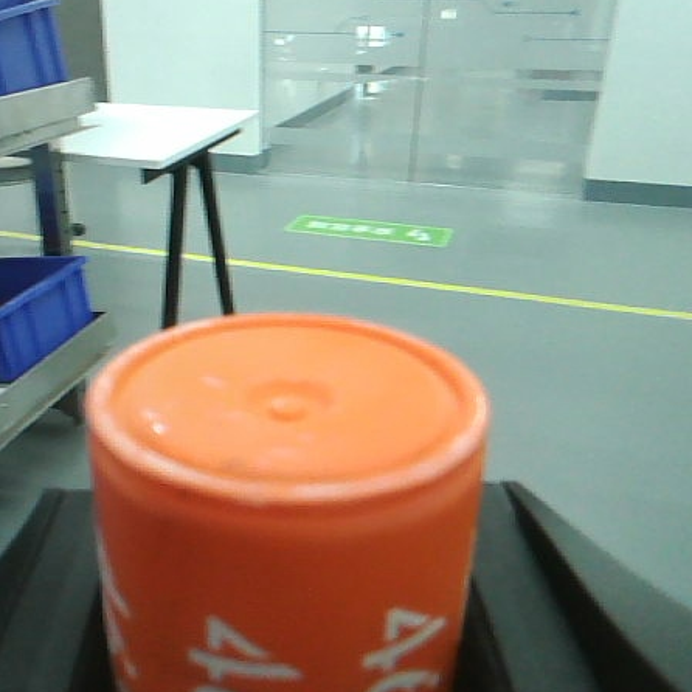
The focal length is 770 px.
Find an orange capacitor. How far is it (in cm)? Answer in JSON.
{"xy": [287, 523], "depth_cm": 7.1}
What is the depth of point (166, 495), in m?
0.072
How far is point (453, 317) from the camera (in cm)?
277.3
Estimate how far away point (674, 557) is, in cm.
164.2
